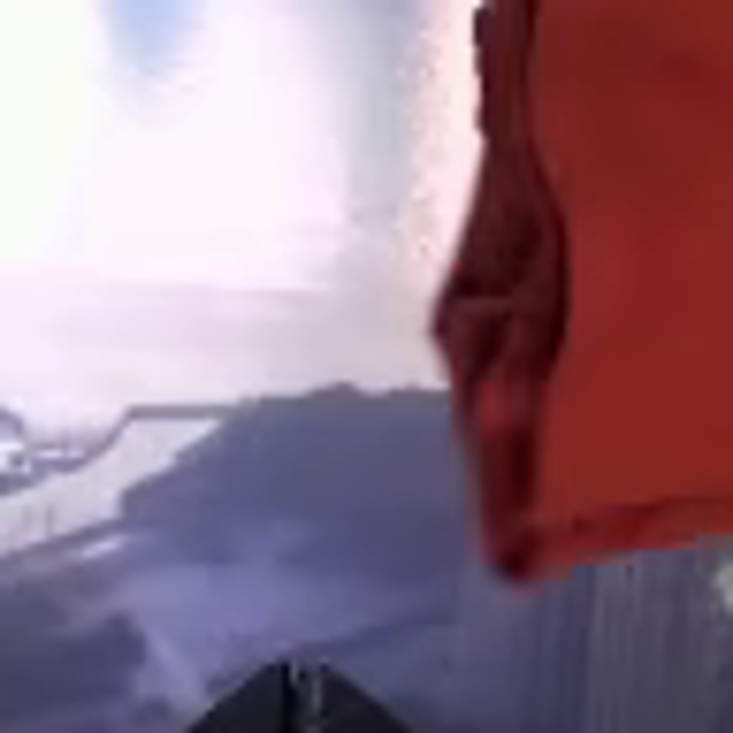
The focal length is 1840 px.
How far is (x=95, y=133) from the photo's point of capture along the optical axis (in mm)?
443

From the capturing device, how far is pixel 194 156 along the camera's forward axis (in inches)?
17.87

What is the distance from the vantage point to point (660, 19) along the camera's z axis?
0.461 m

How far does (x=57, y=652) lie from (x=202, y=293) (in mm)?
102

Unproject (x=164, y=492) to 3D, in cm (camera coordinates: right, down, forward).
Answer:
(-5.3, 3.3, 47.5)

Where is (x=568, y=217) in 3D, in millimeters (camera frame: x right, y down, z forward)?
(51, -38, 473)

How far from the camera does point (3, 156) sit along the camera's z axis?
17.16 inches

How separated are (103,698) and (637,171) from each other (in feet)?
0.643

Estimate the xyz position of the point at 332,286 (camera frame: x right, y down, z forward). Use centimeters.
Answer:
(-0.9, -2.1, 47.7)

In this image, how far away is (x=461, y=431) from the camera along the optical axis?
19.65 inches

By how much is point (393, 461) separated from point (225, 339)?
0.201ft

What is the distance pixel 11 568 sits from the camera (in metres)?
0.465

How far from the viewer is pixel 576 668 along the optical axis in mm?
543

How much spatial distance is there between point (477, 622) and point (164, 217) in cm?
15.4

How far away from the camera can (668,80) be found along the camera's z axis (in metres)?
0.465

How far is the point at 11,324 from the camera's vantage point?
17.64 inches

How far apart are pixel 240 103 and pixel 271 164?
0.058 feet

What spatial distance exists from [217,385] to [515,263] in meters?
0.084
